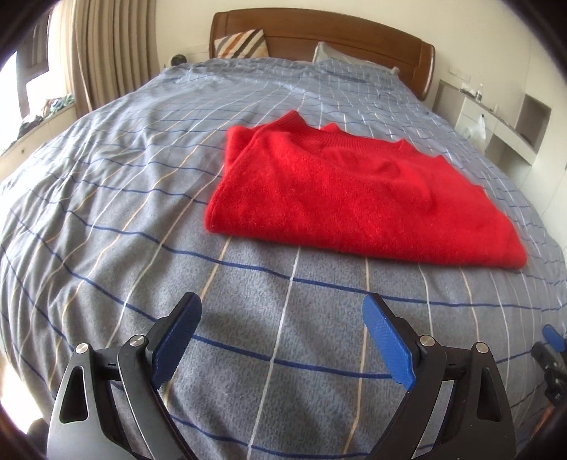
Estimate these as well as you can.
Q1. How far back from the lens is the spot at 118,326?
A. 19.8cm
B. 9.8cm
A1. B

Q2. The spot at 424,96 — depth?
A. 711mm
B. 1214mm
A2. B

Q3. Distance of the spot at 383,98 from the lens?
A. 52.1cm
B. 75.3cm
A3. B

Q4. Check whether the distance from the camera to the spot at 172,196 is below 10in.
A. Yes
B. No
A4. A

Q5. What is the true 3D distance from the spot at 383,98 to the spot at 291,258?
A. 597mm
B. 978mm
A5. B

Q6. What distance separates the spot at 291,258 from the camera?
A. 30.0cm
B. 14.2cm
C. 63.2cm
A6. B

